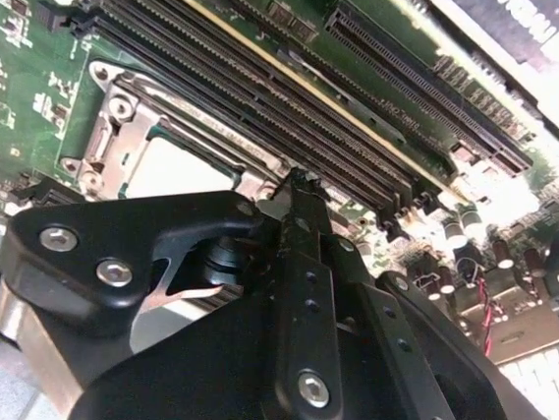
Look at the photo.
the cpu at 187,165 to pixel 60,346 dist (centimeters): 10.8
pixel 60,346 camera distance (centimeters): 6.3
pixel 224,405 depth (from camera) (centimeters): 6.0
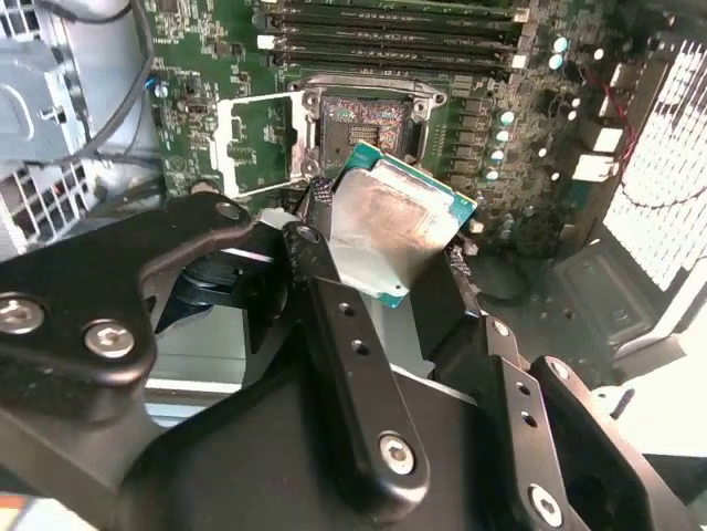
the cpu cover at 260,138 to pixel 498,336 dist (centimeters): 23.8
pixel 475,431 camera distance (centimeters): 8.3
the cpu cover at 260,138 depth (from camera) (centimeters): 30.2
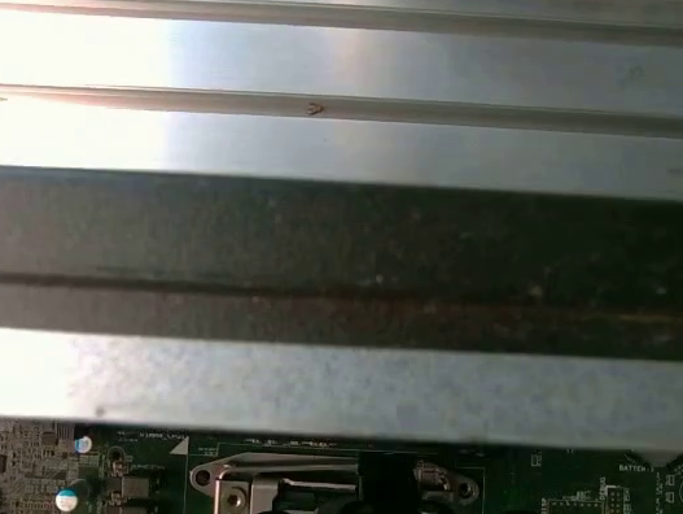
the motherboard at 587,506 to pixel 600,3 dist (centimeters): 20.4
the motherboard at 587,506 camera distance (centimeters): 17.9
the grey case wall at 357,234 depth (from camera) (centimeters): 3.7
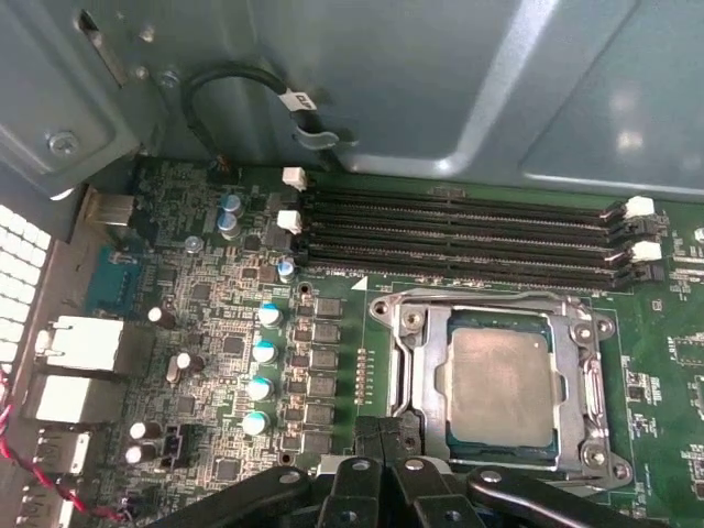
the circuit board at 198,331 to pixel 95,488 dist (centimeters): 6.4
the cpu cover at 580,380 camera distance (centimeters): 16.9
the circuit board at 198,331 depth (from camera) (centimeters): 17.6
